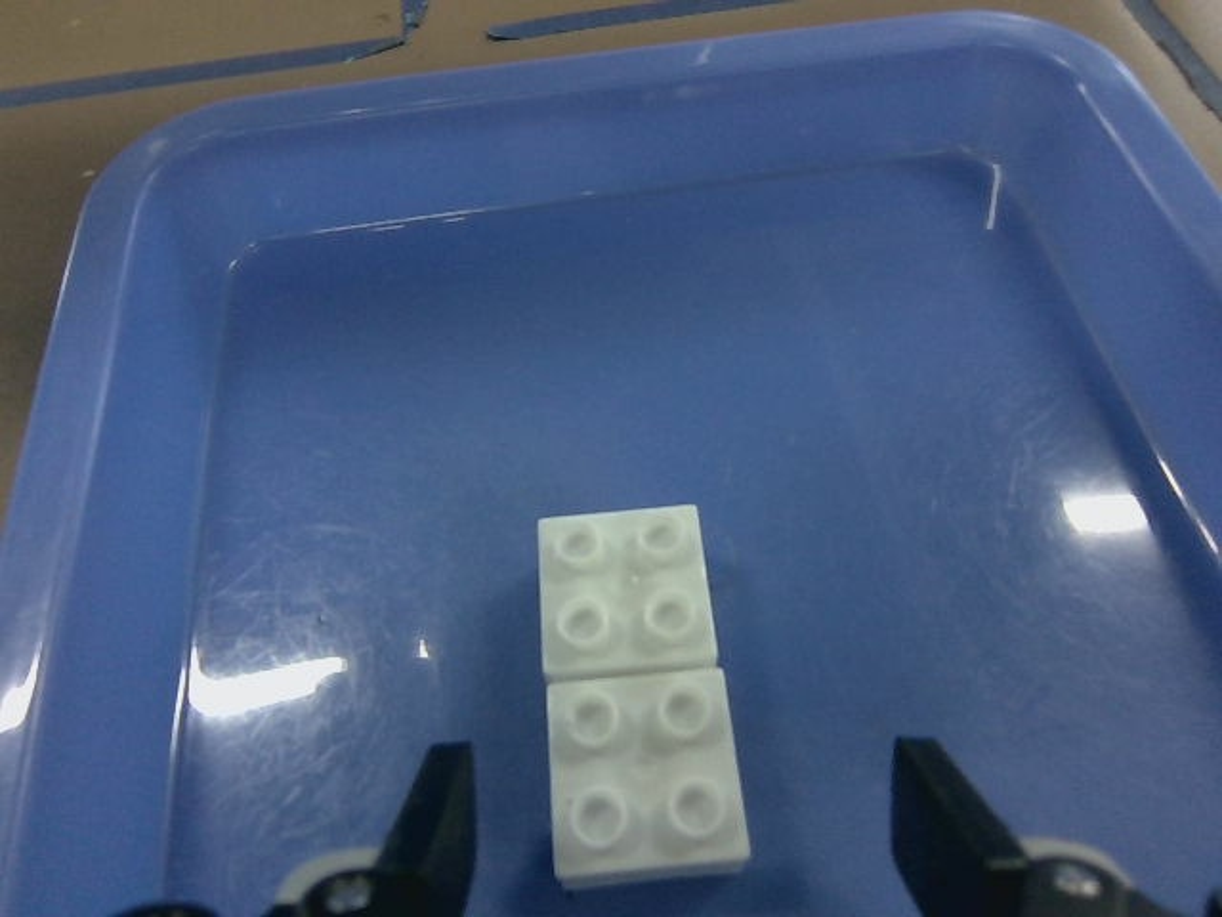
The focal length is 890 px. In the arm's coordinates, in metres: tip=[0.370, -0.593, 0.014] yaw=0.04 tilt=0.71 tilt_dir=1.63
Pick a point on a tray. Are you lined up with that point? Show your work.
Tray: at (867, 291)
Going straight down, the gripper lands at: (680, 778)
Gap right in the picture ≈ 0.056 m
Gap up in the picture ≈ 0.123 m
Picture right, in the arm's axes = (cos(yaw), sin(yaw)) = (cos(0.04), sin(0.04)) = (0.999, 0.040)
Picture up, in the arm's axes = (-sin(yaw), cos(yaw)) = (-0.040, 0.999)
Move = gap right * picture right + gap up * picture up = 0.056 * (0.999, 0.040) + 0.123 * (-0.040, 0.999) = (0.051, 0.125) m
Target = tip + move = (0.370, -0.593) + (0.051, 0.125) = (0.421, -0.468) m
Distance to move = sqrt(0.051^2 + 0.125^2) = 0.135 m
Lined up (within 0.02 m)? 0.135 >= 0.02, so no
